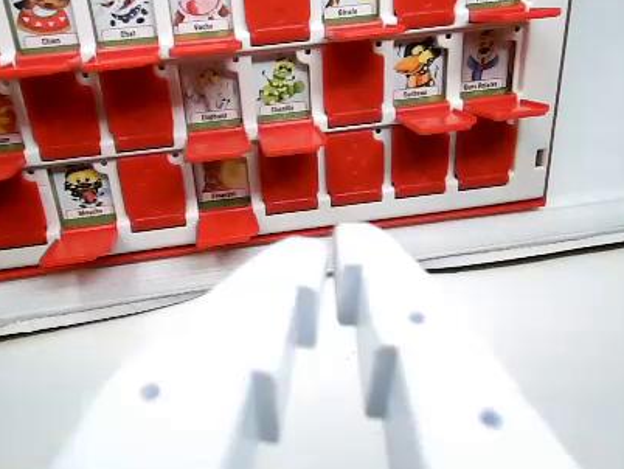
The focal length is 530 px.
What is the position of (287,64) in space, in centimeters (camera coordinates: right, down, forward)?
(-1.1, -7.6, 23.4)

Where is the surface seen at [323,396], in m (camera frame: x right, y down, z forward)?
(0.005, 0.079, 0.271)

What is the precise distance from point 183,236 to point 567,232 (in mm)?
198

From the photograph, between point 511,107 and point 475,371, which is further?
point 511,107

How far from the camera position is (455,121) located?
0.785ft

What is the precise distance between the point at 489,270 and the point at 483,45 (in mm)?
116

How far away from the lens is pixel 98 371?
0.259 meters

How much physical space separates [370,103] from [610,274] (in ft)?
0.534

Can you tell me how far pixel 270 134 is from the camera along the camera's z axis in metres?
0.233

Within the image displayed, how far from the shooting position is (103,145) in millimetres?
230

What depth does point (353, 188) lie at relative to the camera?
0.262 meters

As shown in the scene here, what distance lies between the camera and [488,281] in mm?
292

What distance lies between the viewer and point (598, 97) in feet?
0.979

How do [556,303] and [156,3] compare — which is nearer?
[156,3]

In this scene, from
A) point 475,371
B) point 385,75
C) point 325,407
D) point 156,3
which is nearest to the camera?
point 475,371

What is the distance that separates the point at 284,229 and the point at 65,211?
104 mm

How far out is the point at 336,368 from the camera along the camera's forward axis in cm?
27.6

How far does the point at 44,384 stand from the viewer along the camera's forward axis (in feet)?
0.834

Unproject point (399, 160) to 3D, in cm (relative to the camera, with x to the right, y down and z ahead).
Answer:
(4.2, -3.6, 26.0)

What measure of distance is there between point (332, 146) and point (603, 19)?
6.45 inches

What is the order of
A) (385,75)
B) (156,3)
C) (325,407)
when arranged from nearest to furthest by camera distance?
(156,3) → (385,75) → (325,407)

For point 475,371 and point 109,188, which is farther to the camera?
point 109,188

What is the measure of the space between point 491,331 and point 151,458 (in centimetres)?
25.2
